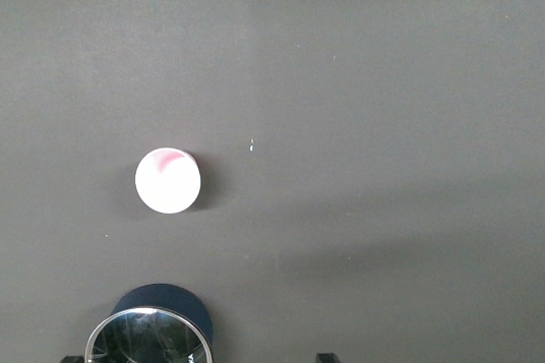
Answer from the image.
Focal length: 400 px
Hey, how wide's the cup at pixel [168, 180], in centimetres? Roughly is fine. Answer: I'd estimate 8 centimetres.
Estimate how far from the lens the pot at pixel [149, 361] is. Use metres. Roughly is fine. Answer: Close to 0.51 metres.
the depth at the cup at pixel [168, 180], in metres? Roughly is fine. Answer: Somewhere near 0.47 metres.
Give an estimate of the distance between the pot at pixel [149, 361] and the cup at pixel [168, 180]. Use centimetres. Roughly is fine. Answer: Straight line: 24 centimetres.
